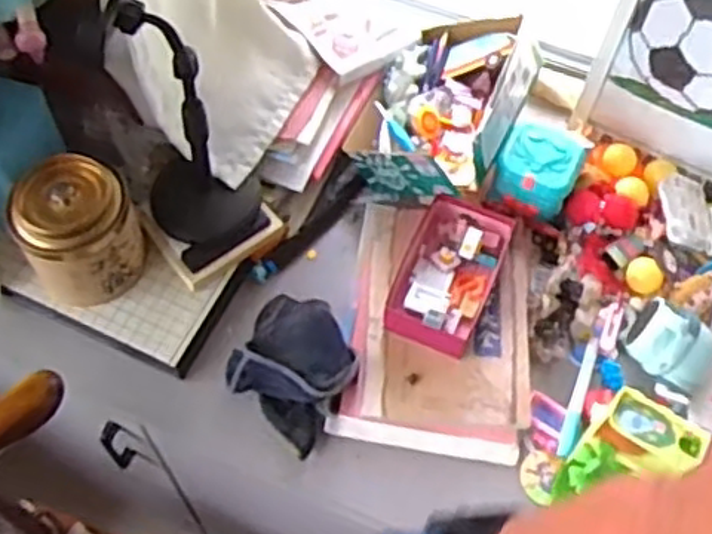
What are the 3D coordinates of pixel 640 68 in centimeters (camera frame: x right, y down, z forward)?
(31.2, -21.8, 91.4)

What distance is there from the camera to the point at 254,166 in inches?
35.10

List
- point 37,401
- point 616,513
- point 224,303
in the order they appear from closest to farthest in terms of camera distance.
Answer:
point 616,513
point 37,401
point 224,303

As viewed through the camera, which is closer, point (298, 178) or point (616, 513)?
point (616, 513)

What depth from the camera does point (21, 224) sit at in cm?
76.9

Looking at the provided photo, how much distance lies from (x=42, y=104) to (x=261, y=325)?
298 millimetres

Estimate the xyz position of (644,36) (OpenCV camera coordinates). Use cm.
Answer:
(30.7, -24.6, 88.2)

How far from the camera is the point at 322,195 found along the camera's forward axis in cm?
95.1

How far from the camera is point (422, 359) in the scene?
85.2cm

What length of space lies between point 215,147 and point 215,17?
0.485ft

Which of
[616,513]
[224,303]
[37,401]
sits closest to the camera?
[616,513]

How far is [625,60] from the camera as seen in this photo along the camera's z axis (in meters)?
0.925

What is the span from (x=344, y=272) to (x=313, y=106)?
0.605 feet

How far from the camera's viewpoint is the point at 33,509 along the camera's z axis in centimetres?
105.3

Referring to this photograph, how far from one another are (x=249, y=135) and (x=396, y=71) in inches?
7.78

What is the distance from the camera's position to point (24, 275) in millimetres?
868

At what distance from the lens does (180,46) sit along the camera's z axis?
68.6cm

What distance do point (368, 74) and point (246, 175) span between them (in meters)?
0.193

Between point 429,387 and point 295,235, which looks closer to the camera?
point 429,387

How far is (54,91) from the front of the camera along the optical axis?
89.3 cm

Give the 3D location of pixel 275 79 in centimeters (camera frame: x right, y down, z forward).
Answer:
(-8.7, -20.4, 91.4)

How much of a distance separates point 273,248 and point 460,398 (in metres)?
0.250
